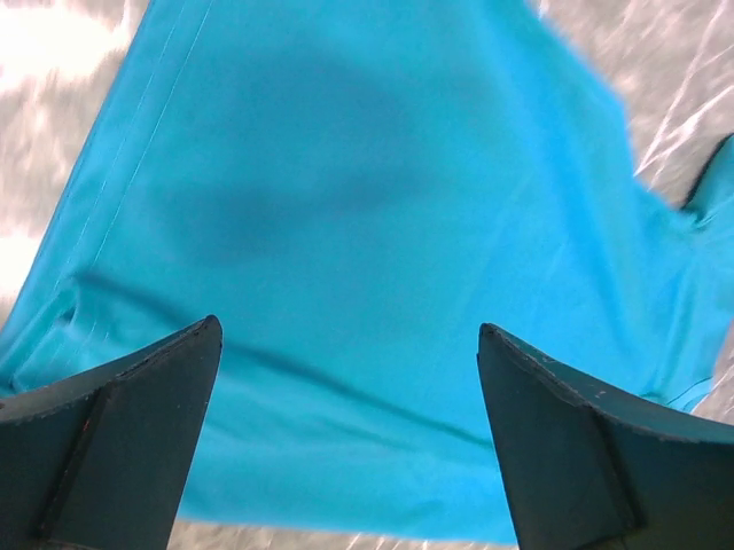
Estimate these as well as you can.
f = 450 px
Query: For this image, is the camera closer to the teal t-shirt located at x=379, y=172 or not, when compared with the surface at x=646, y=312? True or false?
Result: True
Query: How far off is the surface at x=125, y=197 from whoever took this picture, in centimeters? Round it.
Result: 19 cm
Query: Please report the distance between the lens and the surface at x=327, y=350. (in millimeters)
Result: 256 mm
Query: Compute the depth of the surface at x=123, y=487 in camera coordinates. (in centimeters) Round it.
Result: 9 cm
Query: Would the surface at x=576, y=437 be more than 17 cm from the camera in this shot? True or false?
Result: False
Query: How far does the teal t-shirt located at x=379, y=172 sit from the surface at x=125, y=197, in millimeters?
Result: 116 mm
